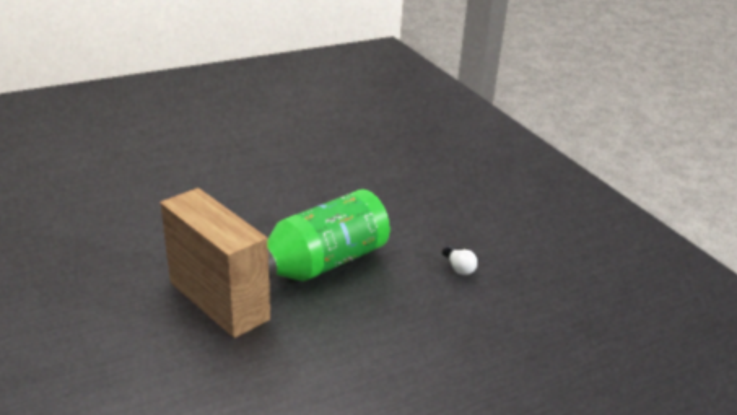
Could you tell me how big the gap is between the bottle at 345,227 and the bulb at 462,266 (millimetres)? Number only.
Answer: 55
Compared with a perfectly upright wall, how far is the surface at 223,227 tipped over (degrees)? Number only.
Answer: 90
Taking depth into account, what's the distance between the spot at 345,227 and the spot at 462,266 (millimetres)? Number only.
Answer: 121
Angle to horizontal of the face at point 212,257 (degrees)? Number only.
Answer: 90
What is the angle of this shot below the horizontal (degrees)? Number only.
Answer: 32
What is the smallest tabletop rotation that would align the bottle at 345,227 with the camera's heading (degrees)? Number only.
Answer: 48
